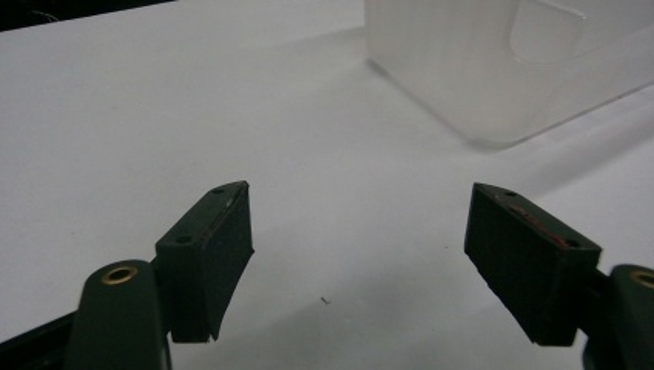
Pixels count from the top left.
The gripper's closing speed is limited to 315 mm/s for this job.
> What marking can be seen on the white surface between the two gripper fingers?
There is a tiny dark speck or scratch-like mark on the surface.
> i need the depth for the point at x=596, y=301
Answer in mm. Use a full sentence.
In camera coordinates, the point at x=596, y=301 has a depth of 63 mm.
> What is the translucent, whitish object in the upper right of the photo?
It looks like a plastic bin or tray.
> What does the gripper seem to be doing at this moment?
Hovering open and empty over a table
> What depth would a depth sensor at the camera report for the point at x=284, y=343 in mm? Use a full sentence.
Along the camera's viewing axis, the point at x=284, y=343 is 114 mm out.
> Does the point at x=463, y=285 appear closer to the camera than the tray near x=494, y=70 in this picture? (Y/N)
Y
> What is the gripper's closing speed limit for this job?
315 mm/s
